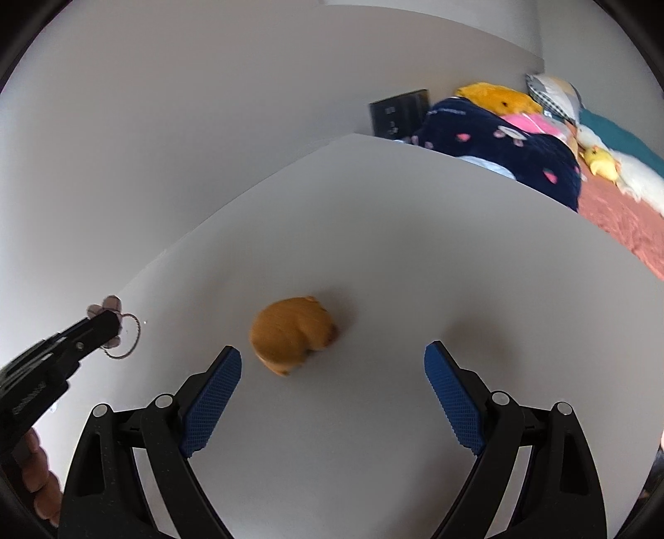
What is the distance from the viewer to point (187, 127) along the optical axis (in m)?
0.203

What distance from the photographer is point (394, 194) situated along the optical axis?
22.1 cm

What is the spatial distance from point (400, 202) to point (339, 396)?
0.548ft

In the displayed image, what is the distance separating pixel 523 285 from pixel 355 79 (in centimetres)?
35.2

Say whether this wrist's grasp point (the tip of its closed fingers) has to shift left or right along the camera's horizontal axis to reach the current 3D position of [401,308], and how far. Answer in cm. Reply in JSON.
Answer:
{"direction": "right", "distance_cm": 4.0}

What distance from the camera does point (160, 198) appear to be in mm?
225

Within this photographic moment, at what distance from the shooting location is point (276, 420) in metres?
0.122

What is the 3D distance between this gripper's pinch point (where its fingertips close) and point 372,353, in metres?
0.023

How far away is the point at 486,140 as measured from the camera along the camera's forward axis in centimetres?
28.3

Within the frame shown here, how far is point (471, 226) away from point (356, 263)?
98 mm

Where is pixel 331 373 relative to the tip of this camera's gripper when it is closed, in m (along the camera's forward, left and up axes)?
(0.005, 0.002, -0.015)

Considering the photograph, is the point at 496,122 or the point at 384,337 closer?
the point at 384,337

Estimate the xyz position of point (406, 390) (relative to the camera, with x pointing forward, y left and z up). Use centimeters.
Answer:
(11.9, -3.8, -5.7)

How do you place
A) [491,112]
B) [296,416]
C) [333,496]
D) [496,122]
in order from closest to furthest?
[333,496]
[296,416]
[496,122]
[491,112]

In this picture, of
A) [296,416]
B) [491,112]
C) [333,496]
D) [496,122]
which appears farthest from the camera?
[491,112]

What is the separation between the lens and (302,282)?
17.9 centimetres

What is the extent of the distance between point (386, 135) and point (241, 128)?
0.253 metres

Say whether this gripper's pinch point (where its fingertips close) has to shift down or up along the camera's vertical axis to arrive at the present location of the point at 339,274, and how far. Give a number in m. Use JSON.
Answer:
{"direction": "up", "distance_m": 0.040}

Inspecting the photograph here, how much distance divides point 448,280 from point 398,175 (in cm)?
13.9

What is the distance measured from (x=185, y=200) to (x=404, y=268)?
0.805 ft

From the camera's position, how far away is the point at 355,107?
322mm

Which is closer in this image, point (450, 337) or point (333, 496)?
point (333, 496)

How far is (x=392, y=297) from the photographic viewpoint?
156 millimetres

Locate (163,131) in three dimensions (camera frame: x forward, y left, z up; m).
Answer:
(0.187, 0.175, 0.153)

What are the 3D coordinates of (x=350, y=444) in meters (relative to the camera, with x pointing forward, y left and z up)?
(0.107, -0.009, -0.082)

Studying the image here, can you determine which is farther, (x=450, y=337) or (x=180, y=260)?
(x=180, y=260)

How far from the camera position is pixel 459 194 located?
8.05 inches
